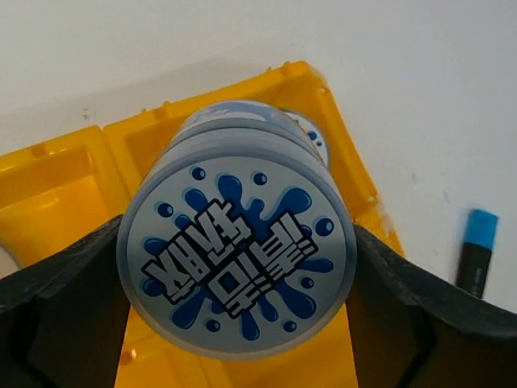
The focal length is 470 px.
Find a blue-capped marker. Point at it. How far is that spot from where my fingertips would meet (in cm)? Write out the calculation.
Where the fingertips would meet: at (239, 232), depth ≈ 14.9 cm
Blue-capped marker: at (480, 222), depth ≈ 40.8 cm
Ahead = object depth − fingertip depth = 40.8 − 14.9 = 25.9 cm
Right of the fingertips ≈ 20.2 cm
Down from the fingertips ≈ 2.1 cm
Distance = √(ahead² + right² + down²) = √(25.9² + 20.2² + 2.1²) = 32.9 cm
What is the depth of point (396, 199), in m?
0.403
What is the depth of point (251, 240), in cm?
12.1
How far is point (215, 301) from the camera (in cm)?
12.6
